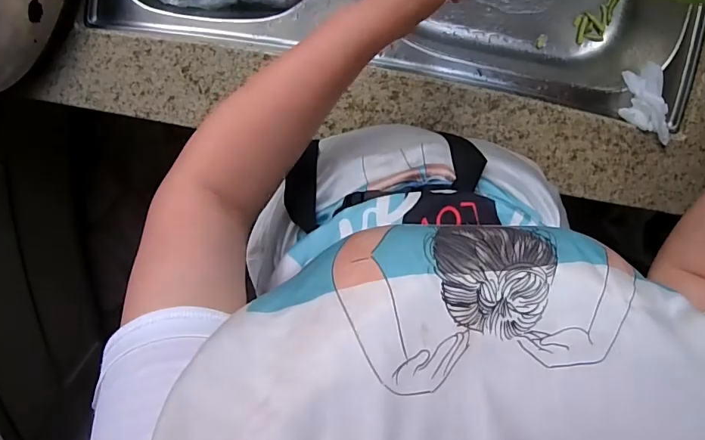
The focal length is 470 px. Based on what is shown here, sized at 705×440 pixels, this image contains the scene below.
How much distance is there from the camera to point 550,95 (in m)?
0.50

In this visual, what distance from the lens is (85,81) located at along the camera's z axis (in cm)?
51.7

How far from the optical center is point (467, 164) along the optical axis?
1.248 ft

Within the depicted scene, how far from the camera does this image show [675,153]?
477 millimetres

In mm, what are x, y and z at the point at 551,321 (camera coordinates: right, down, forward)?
(92, 50, 204)

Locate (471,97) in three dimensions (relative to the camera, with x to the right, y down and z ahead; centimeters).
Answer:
(12.8, -13.1, 48.0)

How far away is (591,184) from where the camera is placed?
50.9 cm

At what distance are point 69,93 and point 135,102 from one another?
11.4cm

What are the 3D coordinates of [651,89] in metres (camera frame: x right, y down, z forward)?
(0.359, -0.153, 0.465)

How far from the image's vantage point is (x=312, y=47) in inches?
12.22

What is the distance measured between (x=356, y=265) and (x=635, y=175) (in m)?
0.45

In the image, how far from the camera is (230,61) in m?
0.49

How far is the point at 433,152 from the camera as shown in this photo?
385 mm

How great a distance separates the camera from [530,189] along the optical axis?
39.8 centimetres
